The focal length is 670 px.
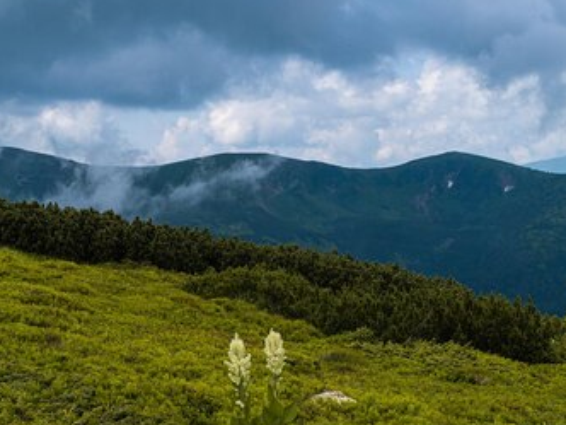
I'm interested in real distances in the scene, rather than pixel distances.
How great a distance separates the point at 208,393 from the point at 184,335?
18.7ft

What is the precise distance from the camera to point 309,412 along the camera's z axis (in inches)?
507

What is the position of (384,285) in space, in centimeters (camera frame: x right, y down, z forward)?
(422, 310, 2896)

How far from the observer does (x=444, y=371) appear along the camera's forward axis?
19281 mm

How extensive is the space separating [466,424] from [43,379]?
8325 millimetres

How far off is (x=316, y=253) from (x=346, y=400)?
58.9 ft

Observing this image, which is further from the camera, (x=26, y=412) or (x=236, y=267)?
(x=236, y=267)

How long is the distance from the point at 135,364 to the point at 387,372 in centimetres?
742

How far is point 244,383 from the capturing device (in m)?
9.12

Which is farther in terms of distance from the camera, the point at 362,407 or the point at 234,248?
the point at 234,248

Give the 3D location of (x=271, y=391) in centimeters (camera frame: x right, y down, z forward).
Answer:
(-18, 258, 974)

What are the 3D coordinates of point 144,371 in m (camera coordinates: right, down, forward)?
(-2.92, 3.33, 13.89)

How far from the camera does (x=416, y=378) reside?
18.4m

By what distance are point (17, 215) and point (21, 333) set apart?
15197mm

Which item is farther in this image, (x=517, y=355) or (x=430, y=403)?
(x=517, y=355)

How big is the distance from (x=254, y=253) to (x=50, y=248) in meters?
9.02

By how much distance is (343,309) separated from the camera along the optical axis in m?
24.0

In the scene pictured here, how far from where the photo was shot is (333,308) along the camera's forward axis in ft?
79.0

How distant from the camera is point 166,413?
11.4m

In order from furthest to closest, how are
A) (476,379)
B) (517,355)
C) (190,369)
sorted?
(517,355) > (476,379) > (190,369)

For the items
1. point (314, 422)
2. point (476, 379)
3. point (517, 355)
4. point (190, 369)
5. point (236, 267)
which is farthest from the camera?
point (236, 267)

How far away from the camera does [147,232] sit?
30.3 metres

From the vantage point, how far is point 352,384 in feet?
53.1
